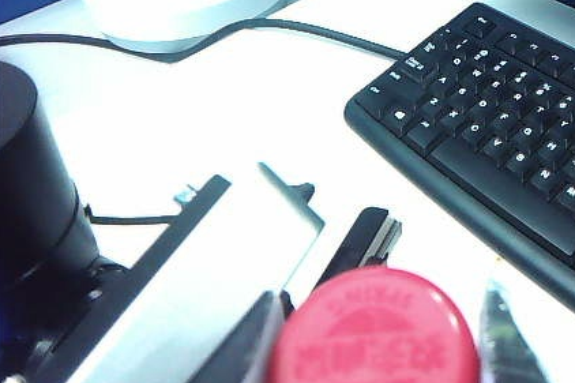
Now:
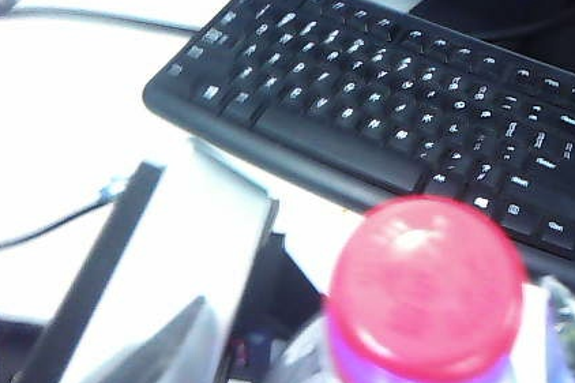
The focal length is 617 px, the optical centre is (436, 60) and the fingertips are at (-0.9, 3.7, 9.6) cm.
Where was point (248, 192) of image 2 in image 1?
[304, 219]
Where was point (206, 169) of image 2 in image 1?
[269, 192]
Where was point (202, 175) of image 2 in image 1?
[264, 196]
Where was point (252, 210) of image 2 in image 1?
[303, 234]
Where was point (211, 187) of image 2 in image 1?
[271, 208]
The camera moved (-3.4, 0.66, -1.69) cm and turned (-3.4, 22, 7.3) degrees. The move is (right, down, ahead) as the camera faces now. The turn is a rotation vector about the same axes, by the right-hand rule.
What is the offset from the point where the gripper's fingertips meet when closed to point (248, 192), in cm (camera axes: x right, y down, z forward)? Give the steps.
In image 1: (304, 219)
Lens distortion: small
Corrected for the turn = (304, 219) rotated by (3.4, -22, -7.3) degrees = (49, 238)
Parallax in x = 49 - 248 = -199 px
Pixels from centre = 49 - 436 = -387 px
Depth = (focal length × move right - pixels from centre × move ahead) / parallax = (617 × (-3.4) - (-387) × (-1.69)) / (-199) = (-2097.8 - 654.03) / (-199) = -2751.83 / (-199) = 13.8 cm
Right of the camera = (x - centre x) × depth / focal length = (248 - 436) × 13.8 / 617 = -4.2 cm
Down from the camera = (y - centre y) × depth / focal length = (192 - 60) × 13.8 / 617 = 3.0 cm
Offset = (right, down, depth) - fingertips = (-4.2, 3.0, 13.8) - (-0.9, 3.7, 9.6) = (-3.3, -0.7, 4.2) cm
Is that point where the fingertips would close? no
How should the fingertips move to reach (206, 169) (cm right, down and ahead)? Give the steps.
In image 1: (269, 192)
Lens distortion: small
Corrected for the turn = (269, 192) rotated by (3.4, -22, -7.3) degrees = (-4, 217)
Parallax in x = -4 - 206 = -210 px
Pixels from centre = -4 - 436 = -440 px
Depth = (focal length × move right - pixels from centre × move ahead) / parallax = (617 × (-3.4) - (-440) × (-1.69)) / (-210) = (-2097.8 - 743.6) / (-210) = -2841.4 / (-210) = 13.5 cm
Right of the camera = (x - centre x) × depth / focal length = (206 - 436) × 13.5 / 617 = -5.0 cm
Down from the camera = (y - centre y) × depth / focal length = (169 - 60) × 13.5 / 617 = 2.4 cm
Offset = (right, down, depth) - fingertips = (-5.0, 2.4, 13.5) - (-0.9, 3.7, 9.6) = (-4.1, -1.3, 3.9) cm
Is that point where the fingertips would close? no
